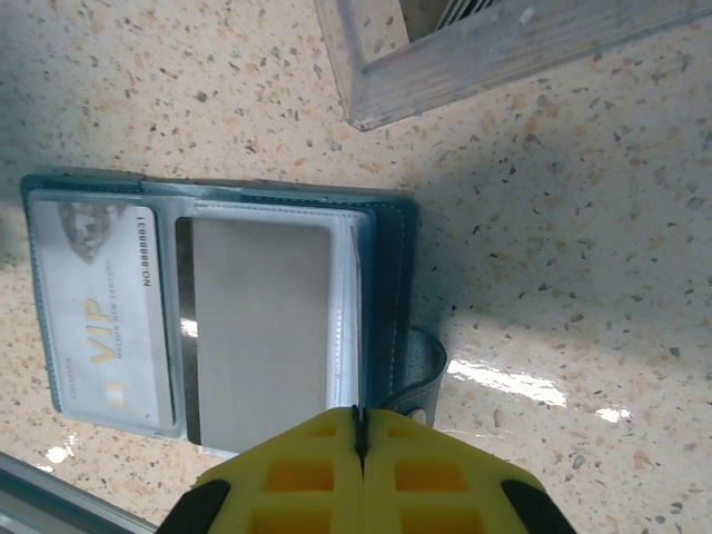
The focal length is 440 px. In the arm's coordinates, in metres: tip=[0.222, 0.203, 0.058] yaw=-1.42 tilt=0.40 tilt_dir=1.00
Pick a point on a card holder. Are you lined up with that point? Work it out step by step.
Card holder: pixel (389, 277)
Spot straight below the gripper: (407, 353)
Gap right in the picture: about -0.005 m
Gap up in the picture: about 0.024 m
Picture right, in the arm's axes = (cos(yaw), sin(yaw)) = (cos(-1.42), sin(-1.42)) = (0.150, -0.989)
Picture up, in the arm's axes = (-sin(yaw), cos(yaw)) = (0.989, 0.150)
Move = gap right * picture right + gap up * picture up = -0.005 * (0.150, -0.989) + 0.024 * (0.989, 0.150) = (0.023, 0.009) m
Target = tip + move = (0.222, 0.203) + (0.023, 0.009) = (0.245, 0.212) m
Distance to move = sqrt(0.023^2 + 0.009^2) = 0.025 m
Lined up (within 0.02 m)? 0.025 >= 0.02, so no
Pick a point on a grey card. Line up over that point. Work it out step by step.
Grey card: pixel (261, 324)
Spot straight below the gripper: (407, 353)
Gap right in the picture: about -0.047 m
Gap up in the picture: about 0.007 m
Picture right, in the arm's axes = (cos(yaw), sin(yaw)) = (cos(-1.42), sin(-1.42)) = (0.150, -0.989)
Picture up, in the arm's axes = (-sin(yaw), cos(yaw)) = (0.989, 0.150)
Move = gap right * picture right + gap up * picture up = -0.047 * (0.150, -0.989) + 0.007 * (0.989, 0.150) = (0.000, 0.048) m
Target = tip + move = (0.222, 0.203) + (0.000, 0.048) = (0.222, 0.251) m
Distance to move = sqrt(0.000^2 + 0.048^2) = 0.048 m
Lined up before the move (within 0.02 m)? 0.048 >= 0.02, so no
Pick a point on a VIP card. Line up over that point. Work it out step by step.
VIP card: pixel (100, 312)
Spot straight below the gripper: (407, 353)
Gap right in the picture: about -0.115 m
Gap up in the picture: about 0.006 m
Picture right, in the arm's axes = (cos(yaw), sin(yaw)) = (cos(-1.42), sin(-1.42)) = (0.150, -0.989)
Picture up, in the arm's axes = (-sin(yaw), cos(yaw)) = (0.989, 0.150)
Move = gap right * picture right + gap up * picture up = -0.115 * (0.150, -0.989) + 0.006 * (0.989, 0.150) = (-0.011, 0.115) m
Target = tip + move = (0.222, 0.203) + (-0.011, 0.115) = (0.211, 0.318) m
Distance to move = sqrt((-0.011)^2 + 0.115^2) = 0.116 m
Lined up before the move (within 0.02 m)? 0.116 >= 0.02, so no
